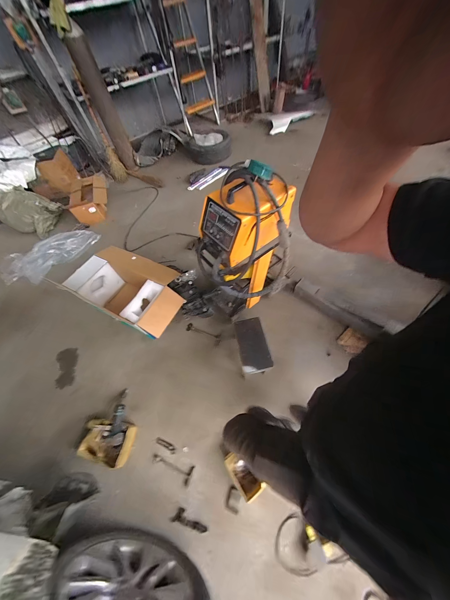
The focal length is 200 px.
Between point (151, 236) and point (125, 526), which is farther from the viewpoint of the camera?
point (151, 236)

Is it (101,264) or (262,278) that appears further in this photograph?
(101,264)

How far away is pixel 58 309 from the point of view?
5.629 ft

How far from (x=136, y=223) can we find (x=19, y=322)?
4.854ft

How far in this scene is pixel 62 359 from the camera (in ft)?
5.137

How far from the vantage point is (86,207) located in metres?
2.222

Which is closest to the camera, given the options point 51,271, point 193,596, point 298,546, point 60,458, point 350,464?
point 350,464

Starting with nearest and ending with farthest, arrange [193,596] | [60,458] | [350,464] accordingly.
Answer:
[350,464], [193,596], [60,458]

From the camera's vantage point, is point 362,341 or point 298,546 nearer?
point 298,546

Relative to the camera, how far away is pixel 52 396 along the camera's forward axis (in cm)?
140.7

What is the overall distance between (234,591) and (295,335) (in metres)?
1.289

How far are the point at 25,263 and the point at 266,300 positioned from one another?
2.316m

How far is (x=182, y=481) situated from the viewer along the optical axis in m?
1.081

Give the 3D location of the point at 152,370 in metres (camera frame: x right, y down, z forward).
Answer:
(-0.527, 0.514, 1.431)

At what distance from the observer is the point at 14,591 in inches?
19.12

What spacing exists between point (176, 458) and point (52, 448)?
77.0 cm

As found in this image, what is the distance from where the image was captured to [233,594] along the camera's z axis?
2.840 ft

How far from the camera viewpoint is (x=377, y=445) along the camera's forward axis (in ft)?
1.596

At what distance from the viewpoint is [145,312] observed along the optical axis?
137.2 cm

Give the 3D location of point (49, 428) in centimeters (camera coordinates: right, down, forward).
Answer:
(-113.9, 83.2, 127.8)

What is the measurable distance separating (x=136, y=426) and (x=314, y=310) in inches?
57.40

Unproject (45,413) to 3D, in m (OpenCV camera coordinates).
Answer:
(-1.214, 0.769, 1.333)

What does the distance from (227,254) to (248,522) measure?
4.443ft
